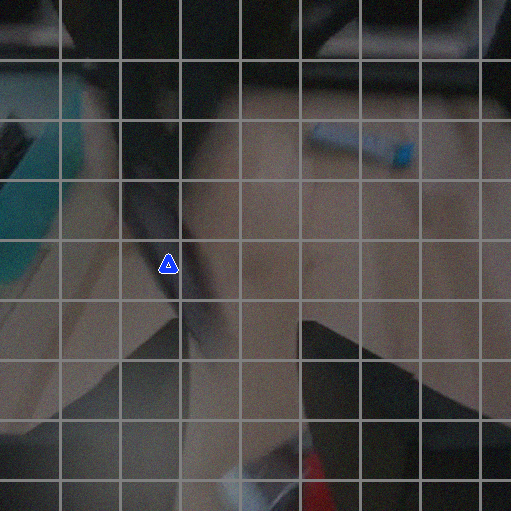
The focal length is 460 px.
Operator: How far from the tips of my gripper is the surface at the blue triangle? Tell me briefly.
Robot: Right now, the surface at the blue triangle is 2.6 cm from the gripper tips.
